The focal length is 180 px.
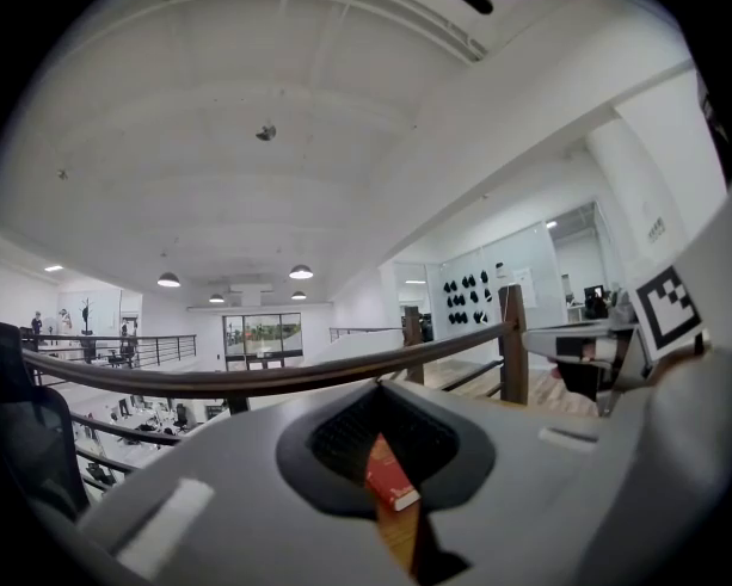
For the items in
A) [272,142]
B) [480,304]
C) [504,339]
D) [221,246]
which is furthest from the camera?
[221,246]

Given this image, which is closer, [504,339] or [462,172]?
[504,339]

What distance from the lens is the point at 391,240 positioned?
256.1 centimetres

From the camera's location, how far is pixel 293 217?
3.67 metres

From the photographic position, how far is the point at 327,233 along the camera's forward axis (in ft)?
14.43

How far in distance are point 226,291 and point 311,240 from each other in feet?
11.59

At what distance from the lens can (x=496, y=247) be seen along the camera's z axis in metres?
2.87

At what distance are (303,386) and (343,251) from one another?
457.2 cm

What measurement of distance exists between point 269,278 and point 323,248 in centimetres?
216.6

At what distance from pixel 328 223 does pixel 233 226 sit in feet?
7.35

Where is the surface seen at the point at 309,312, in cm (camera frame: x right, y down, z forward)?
(-191.9, 65.0, 597.2)

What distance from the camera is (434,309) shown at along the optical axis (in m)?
4.01

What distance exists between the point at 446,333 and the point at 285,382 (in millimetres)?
4208

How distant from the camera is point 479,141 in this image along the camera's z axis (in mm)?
1093

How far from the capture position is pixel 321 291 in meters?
6.36

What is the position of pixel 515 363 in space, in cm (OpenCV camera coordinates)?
(111.5, 53.0, 104.8)

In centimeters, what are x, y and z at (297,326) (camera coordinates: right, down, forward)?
(-232.3, 113.6, 586.4)

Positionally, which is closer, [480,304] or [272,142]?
[272,142]

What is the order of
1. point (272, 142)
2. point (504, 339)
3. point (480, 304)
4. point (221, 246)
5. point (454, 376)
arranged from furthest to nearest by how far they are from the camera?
point (221, 246) → point (480, 304) → point (454, 376) → point (272, 142) → point (504, 339)

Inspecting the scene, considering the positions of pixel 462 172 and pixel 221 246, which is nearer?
pixel 462 172

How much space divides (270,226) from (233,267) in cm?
251.4

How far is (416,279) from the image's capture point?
14.118 ft

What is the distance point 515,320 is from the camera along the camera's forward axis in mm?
1084
